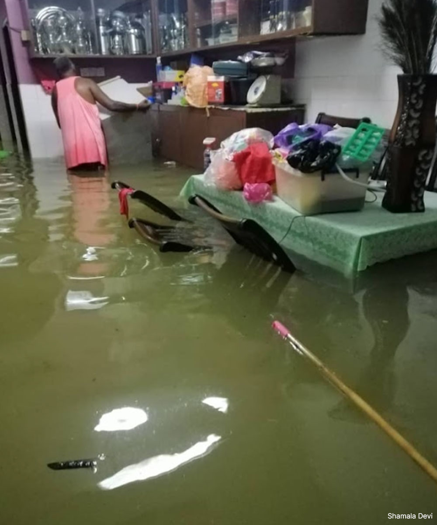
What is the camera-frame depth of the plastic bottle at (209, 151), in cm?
359.4
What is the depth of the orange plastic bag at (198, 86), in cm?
435.9
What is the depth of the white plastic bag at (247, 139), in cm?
271.3
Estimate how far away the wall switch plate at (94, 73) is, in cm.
574.6
